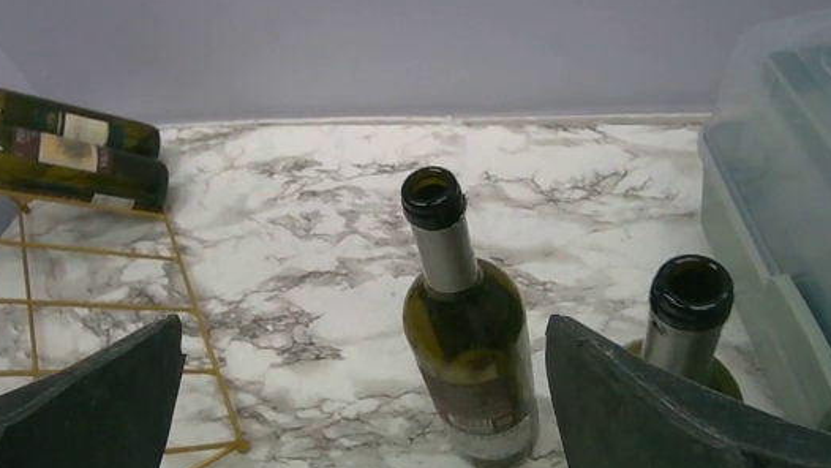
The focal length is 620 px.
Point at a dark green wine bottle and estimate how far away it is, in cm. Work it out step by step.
Location: (463, 313)
Edge pixels: (408, 341), (518, 295)
Size in the image = √((518 - 408)² + (341 - 295)²) = 119 px
Actual size ≈ 7.0 cm
Depth = focal length · actual size / size in the image = 620 · 7.0 / 119 = 36.5 cm
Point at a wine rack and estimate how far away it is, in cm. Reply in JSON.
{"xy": [207, 452], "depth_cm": 56.0}
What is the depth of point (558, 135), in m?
0.70
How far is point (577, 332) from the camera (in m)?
0.12
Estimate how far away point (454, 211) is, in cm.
28.9
